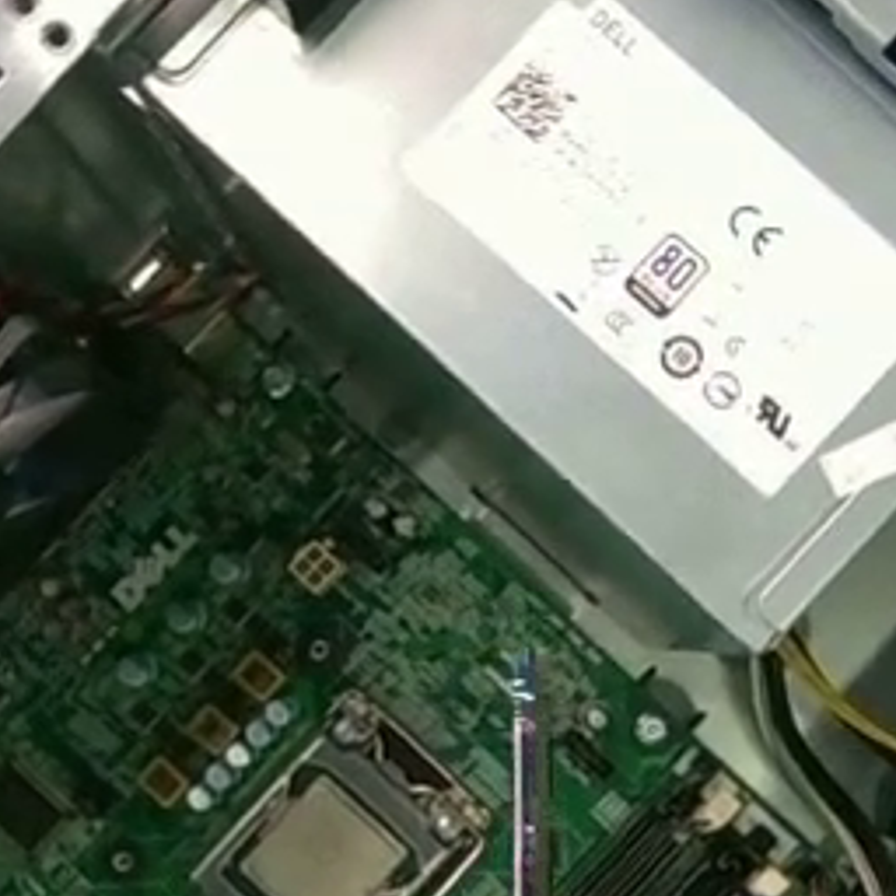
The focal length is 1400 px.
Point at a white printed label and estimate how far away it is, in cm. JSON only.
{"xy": [603, 169], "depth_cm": 21.8}
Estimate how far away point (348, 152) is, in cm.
22.0
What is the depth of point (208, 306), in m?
0.323
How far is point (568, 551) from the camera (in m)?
0.353
